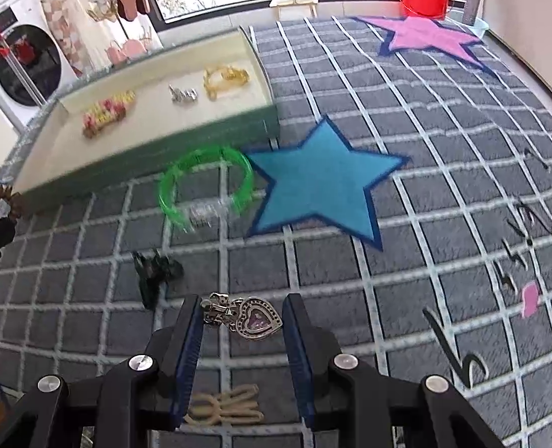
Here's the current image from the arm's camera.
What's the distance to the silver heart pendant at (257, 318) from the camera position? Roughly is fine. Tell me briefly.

It's 13 cm away.

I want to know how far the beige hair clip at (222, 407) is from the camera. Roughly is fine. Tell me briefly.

Its depth is about 15 cm.

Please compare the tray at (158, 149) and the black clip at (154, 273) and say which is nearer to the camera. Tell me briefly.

That's the black clip.

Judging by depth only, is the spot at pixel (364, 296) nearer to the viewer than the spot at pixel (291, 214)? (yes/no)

yes

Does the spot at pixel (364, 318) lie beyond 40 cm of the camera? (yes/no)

no

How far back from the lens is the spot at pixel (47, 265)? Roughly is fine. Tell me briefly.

It's roughly 22 cm from the lens.

